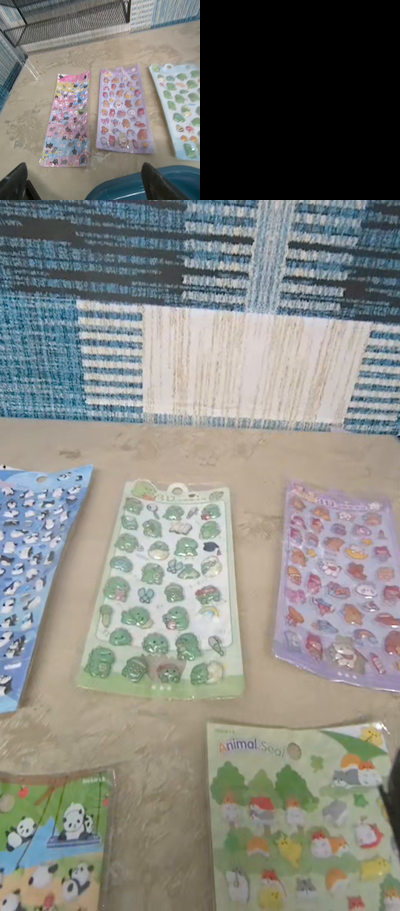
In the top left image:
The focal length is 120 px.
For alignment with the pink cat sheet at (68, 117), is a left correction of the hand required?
Yes

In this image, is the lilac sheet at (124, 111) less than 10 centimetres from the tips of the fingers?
No

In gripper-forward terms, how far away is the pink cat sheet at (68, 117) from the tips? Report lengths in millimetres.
155

